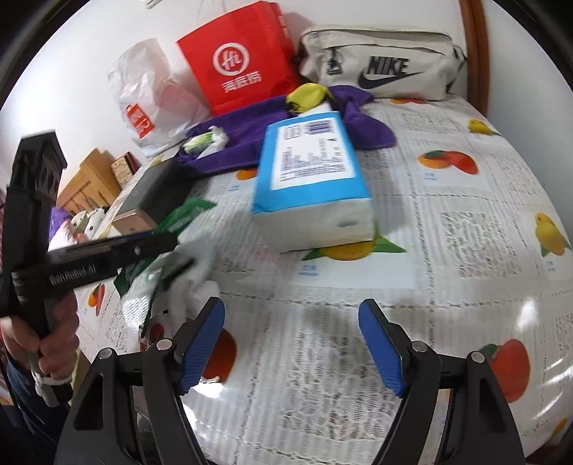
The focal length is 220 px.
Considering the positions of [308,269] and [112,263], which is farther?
[308,269]

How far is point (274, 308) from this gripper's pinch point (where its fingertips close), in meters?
0.046

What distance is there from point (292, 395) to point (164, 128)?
606 mm

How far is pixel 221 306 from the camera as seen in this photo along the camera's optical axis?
0.114 metres

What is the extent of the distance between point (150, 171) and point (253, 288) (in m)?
0.262

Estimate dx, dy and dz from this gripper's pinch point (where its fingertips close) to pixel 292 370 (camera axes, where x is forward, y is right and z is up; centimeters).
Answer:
(1.0, 0.0, -5.4)

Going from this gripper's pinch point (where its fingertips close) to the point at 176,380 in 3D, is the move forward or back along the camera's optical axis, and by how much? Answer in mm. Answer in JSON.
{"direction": "back", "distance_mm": 71}

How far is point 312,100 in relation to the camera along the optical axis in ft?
0.907

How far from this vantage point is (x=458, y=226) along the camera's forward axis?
163 millimetres

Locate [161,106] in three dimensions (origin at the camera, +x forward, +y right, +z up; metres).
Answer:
(0.387, -0.311, 0.330)

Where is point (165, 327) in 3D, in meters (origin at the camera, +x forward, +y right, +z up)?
(0.166, -0.114, -0.076)

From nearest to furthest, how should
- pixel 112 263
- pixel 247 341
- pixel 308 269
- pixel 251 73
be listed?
1. pixel 112 263
2. pixel 247 341
3. pixel 308 269
4. pixel 251 73

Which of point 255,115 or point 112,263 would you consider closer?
point 112,263

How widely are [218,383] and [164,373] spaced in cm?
11.3

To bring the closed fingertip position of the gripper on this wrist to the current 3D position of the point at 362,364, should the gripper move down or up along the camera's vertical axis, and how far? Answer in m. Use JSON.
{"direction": "down", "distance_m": 0.046}

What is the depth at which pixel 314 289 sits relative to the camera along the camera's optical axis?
6.67 inches

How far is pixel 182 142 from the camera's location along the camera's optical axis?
504 millimetres

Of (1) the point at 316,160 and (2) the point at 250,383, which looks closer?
(2) the point at 250,383

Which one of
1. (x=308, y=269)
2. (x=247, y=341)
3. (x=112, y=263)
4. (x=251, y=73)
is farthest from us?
(x=251, y=73)

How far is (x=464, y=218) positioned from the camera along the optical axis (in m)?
0.164

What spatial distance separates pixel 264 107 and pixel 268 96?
47 mm

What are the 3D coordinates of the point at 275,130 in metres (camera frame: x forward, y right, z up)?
(0.230, -0.018, 0.129)

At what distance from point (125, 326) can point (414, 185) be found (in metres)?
0.370

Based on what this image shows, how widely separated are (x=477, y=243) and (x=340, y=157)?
5.79 inches

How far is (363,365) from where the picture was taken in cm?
12.8

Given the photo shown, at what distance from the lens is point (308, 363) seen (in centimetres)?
13.9

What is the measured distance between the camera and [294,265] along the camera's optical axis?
188 mm
